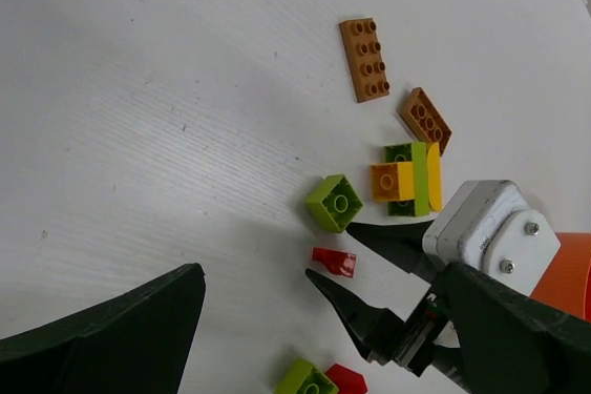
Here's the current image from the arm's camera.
width of the yellow lego at (393, 184) less than 60 mm?
yes
Compared to the yellow lego at (393, 184), does the green brick at (304, 389) lie to the left or the right in this wrist-camera image?
left
in the photo, does the green brick at (304, 389) have to go down or up to get to the yellow lego at (393, 184)?
up
